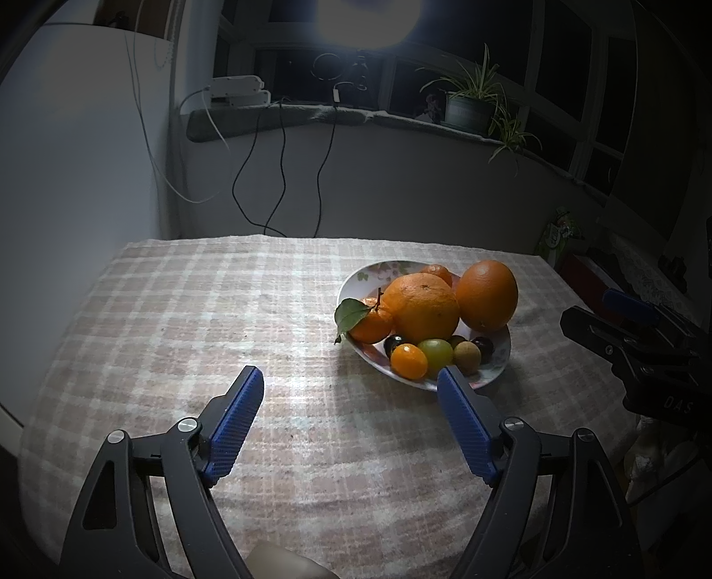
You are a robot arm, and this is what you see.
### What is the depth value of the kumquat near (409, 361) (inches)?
7.5 inches.

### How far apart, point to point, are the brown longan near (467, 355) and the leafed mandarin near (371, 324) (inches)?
3.3 inches.

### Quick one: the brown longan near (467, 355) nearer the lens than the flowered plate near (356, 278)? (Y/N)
Y.

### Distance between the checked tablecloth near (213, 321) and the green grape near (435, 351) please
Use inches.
8.4 inches.

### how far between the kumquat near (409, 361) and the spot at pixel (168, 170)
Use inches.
26.2 inches.

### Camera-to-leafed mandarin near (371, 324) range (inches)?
8.2 inches.

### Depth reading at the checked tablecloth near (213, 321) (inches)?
10.0 inches.

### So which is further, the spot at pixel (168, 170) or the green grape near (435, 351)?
The spot at pixel (168, 170).

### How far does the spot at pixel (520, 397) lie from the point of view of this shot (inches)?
8.6 inches.

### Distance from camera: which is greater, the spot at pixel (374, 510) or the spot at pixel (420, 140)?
The spot at pixel (420, 140).

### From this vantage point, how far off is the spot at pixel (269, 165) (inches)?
21.7 inches.

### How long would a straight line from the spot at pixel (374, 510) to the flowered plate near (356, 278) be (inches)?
8.6 inches.

